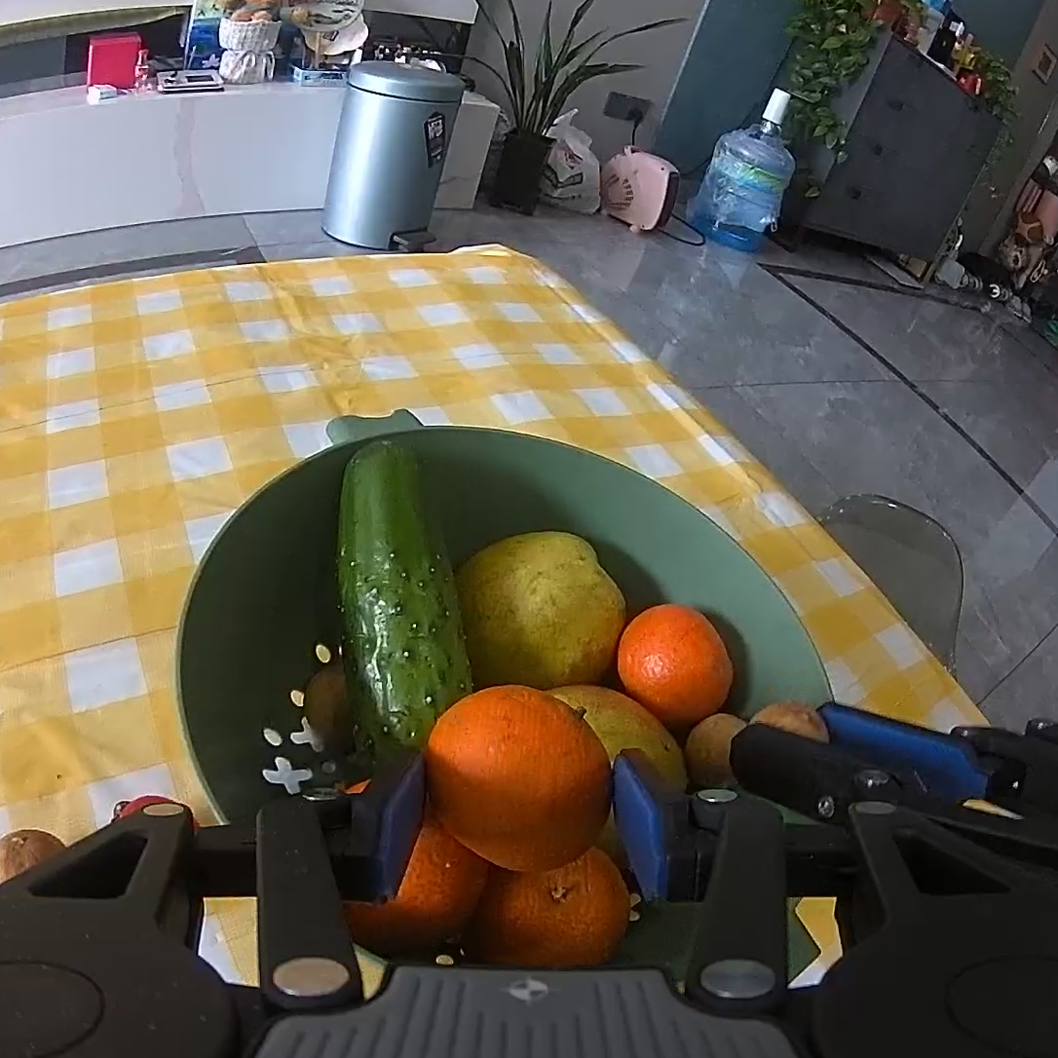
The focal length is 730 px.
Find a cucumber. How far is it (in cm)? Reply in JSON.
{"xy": [396, 606], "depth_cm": 21.0}
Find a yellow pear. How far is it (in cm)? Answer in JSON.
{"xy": [539, 611], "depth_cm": 24.2}
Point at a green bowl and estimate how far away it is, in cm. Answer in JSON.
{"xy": [757, 606], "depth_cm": 25.4}
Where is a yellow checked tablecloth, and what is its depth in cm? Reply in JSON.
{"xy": [35, 487], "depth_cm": 28.7}
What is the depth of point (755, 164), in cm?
195.2
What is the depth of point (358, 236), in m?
1.439
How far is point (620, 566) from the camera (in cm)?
28.4
